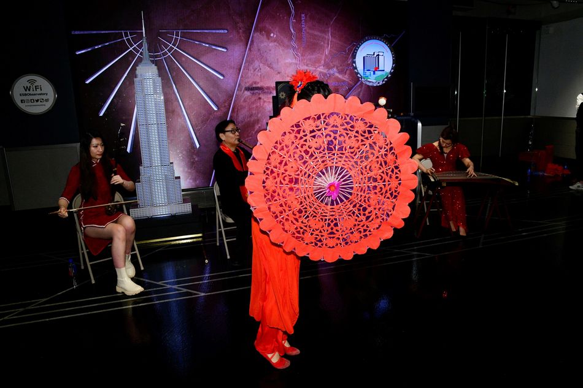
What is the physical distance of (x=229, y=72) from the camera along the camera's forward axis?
23.0 ft

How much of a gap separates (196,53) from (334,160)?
18.3 feet

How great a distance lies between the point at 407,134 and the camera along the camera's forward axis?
2.02 m

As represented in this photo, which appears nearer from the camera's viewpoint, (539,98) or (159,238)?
(159,238)

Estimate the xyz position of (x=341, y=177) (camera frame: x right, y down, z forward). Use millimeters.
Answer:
(224, -74, 1940)

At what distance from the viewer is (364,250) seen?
2014 mm

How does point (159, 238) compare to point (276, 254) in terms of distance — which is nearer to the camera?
point (276, 254)

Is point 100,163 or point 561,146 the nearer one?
point 100,163

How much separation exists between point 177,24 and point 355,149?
18.7 ft

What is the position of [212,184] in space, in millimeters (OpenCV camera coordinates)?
(-1314, -153, 7211)

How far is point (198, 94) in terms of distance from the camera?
6898 millimetres

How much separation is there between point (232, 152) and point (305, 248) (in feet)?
8.01

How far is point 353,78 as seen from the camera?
775 centimetres

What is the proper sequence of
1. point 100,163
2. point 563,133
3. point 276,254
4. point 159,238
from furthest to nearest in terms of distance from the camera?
point 563,133, point 159,238, point 100,163, point 276,254

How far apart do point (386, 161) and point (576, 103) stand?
9.97m

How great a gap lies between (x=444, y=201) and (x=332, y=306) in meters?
2.44

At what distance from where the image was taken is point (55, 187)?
634 cm

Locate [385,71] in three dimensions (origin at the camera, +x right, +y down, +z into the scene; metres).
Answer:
(1.71, -2.25, 7.92)

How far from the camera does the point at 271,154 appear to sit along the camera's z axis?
192cm

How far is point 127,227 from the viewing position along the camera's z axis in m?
3.80

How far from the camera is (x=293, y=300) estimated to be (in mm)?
2412

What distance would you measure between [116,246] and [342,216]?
2439 millimetres

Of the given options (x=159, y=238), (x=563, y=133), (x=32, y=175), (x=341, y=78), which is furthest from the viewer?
(x=563, y=133)
